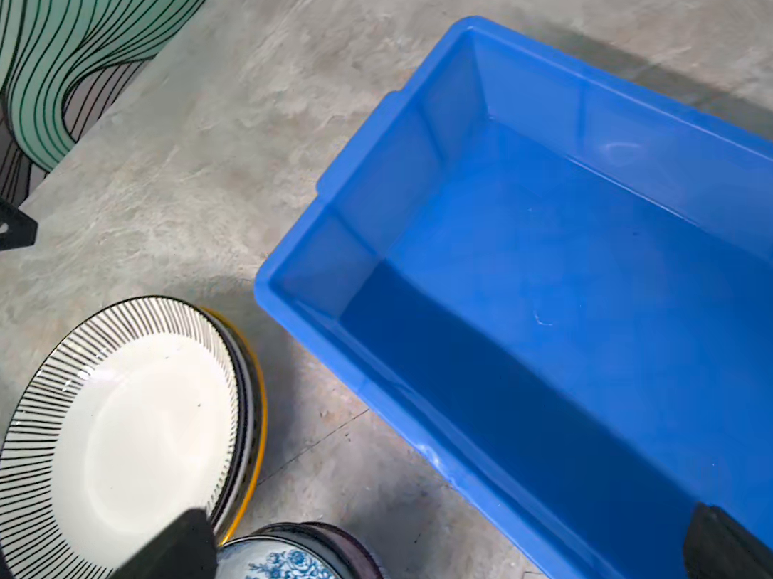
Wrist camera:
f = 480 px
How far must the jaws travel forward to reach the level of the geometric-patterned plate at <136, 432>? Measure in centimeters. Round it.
24
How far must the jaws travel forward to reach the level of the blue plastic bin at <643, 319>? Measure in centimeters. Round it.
22
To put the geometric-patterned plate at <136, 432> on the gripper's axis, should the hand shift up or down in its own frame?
down
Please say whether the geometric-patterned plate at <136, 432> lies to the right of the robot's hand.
No.
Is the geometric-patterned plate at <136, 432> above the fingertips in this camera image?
Yes.
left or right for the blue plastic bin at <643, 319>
right
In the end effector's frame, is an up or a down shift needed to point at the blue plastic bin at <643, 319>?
down
